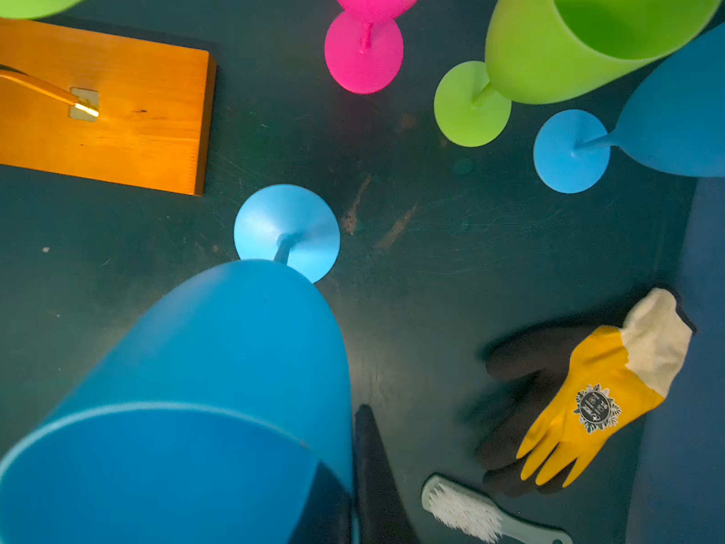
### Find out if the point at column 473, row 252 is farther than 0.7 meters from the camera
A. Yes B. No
B

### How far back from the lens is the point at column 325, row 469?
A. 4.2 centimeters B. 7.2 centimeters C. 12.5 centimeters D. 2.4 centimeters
B

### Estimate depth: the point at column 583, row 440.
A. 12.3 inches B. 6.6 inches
A

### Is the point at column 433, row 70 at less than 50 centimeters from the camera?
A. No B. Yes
B

